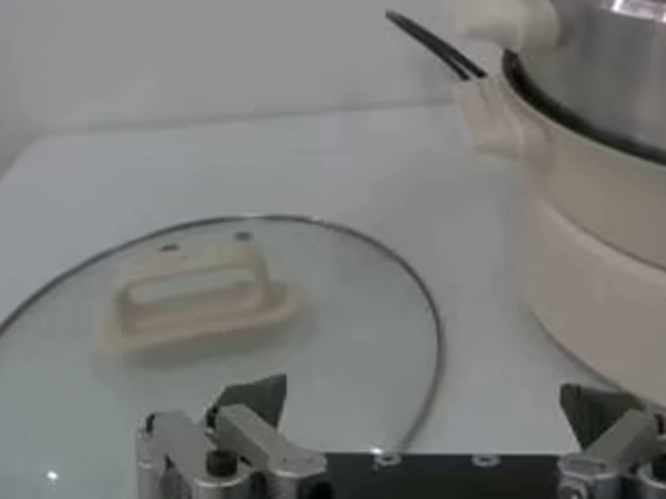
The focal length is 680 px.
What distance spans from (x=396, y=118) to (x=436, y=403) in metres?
0.351

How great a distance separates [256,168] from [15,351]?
0.248 meters

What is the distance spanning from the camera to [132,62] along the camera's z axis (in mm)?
651

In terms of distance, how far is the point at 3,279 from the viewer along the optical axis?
1.646 ft

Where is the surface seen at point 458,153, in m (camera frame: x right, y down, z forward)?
(0.111, -0.084, 0.585)

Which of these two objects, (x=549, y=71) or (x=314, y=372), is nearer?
(x=549, y=71)

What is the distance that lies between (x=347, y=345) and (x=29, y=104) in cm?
44.8

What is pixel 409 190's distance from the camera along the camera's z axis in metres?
0.541

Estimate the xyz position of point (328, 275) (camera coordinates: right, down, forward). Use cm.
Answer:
(-0.2, 1.7, 46.1)

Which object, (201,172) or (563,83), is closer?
(563,83)

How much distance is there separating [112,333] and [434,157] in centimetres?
30.8

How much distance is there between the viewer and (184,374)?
396 millimetres

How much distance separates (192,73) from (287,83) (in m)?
0.090

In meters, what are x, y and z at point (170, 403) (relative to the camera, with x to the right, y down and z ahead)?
(-0.088, 0.083, 0.380)

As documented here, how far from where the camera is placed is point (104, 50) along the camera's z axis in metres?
0.644

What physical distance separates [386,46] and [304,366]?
360 mm

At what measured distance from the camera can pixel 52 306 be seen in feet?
1.517

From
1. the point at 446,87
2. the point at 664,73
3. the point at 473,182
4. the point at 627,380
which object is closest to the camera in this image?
the point at 664,73

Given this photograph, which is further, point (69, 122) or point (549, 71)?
point (69, 122)

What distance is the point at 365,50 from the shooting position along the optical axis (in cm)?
63.9

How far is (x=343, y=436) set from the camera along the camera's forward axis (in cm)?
35.6

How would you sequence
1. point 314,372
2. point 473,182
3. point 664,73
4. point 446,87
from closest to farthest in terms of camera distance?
point 664,73 < point 314,372 < point 473,182 < point 446,87

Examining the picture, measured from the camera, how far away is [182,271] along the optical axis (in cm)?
39.2
